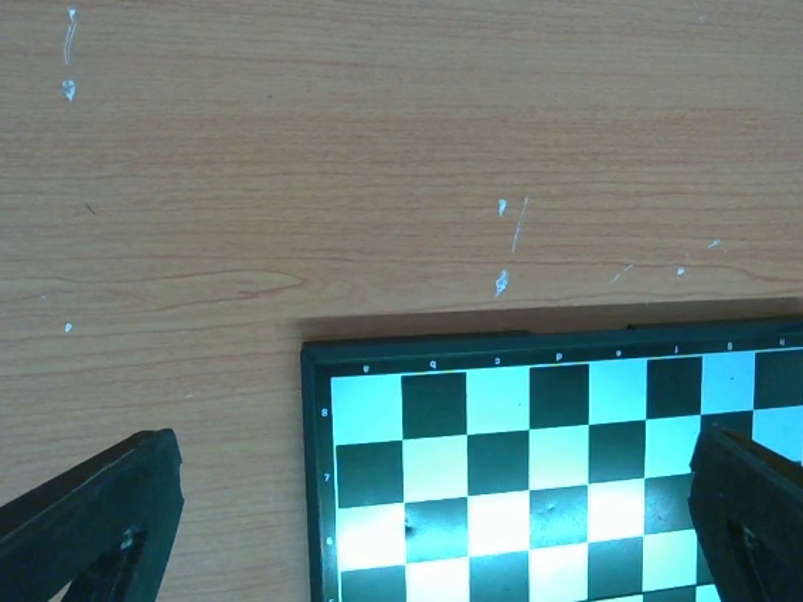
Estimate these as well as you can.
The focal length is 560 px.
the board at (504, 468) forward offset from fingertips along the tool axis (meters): 0.13
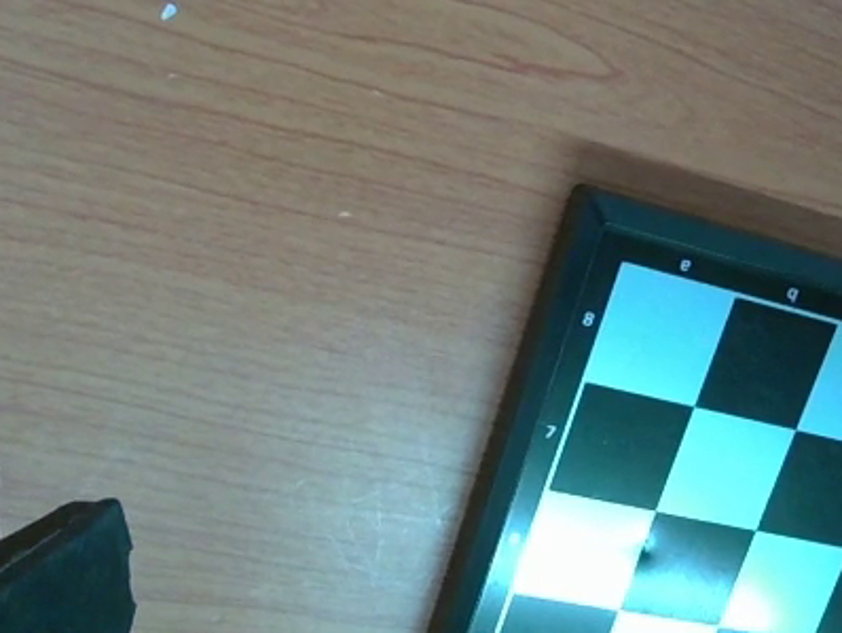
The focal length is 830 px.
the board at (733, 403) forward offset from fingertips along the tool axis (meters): 0.11
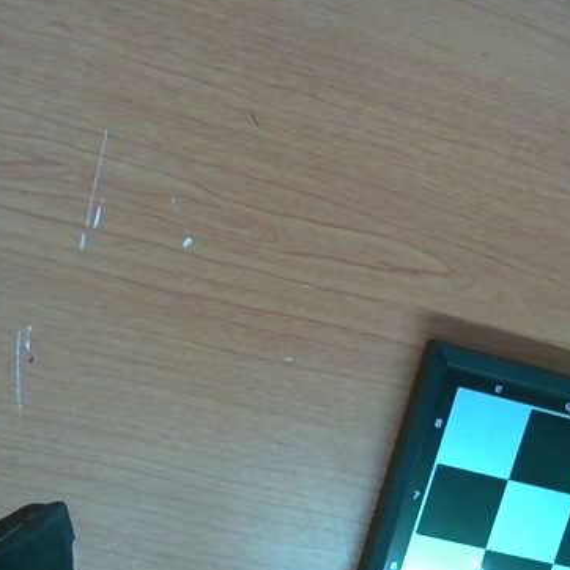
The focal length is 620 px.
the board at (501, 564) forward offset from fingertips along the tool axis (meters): 0.12
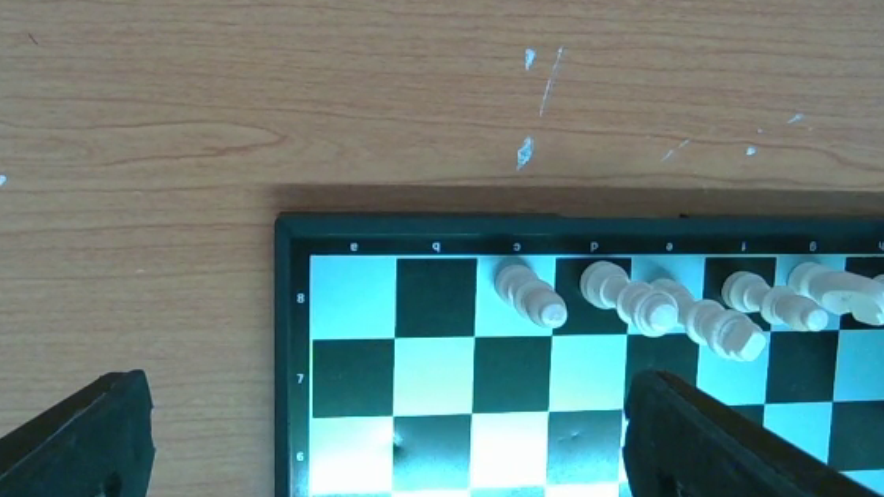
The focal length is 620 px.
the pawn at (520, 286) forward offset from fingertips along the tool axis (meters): 0.12
